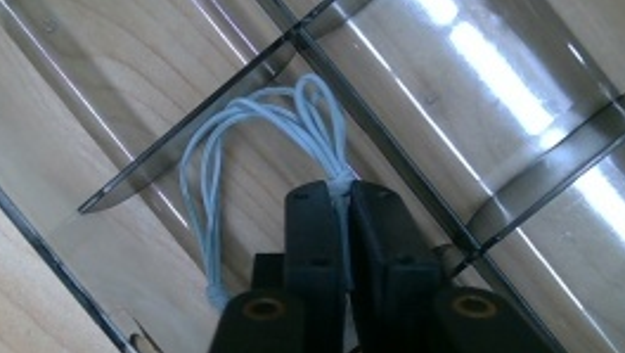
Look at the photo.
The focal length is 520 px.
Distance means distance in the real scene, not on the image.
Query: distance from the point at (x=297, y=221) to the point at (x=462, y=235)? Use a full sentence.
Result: Going straight from the point at (x=297, y=221) to the point at (x=462, y=235) covers 5.9 cm.
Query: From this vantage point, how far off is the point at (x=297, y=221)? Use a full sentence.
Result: From where the picture was taken, the point at (x=297, y=221) is about 8.7 cm away.
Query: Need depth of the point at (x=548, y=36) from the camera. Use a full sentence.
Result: In camera coordinates, the point at (x=548, y=36) has a depth of 12.9 cm.
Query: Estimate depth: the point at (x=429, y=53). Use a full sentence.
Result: The depth of the point at (x=429, y=53) is 13.0 cm.
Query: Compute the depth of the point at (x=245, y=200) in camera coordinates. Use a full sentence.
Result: Relative to the camera, the point at (x=245, y=200) sits at a depth of 13.1 cm.
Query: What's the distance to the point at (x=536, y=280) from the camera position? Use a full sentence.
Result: The camera sees the point at (x=536, y=280) at a depth of 13.2 cm.
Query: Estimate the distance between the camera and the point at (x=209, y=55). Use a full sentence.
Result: The camera sees the point at (x=209, y=55) at a depth of 13.0 cm.
